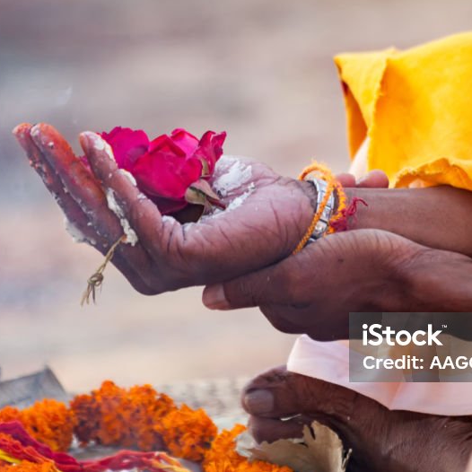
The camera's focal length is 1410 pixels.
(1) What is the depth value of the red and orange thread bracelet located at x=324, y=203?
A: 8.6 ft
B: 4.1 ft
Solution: B
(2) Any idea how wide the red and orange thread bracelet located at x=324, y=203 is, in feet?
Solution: 0.2 ft.
